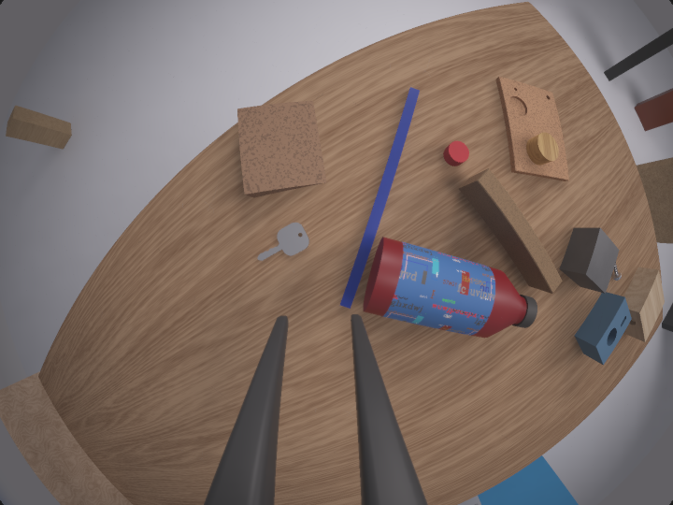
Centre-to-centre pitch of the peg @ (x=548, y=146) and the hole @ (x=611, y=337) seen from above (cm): 24 cm
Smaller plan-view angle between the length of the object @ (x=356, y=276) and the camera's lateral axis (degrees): 72°
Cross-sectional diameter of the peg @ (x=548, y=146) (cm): 3 cm
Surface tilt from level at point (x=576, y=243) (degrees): 90°
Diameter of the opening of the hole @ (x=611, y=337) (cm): 2 cm
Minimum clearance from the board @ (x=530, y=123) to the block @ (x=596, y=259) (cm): 5 cm
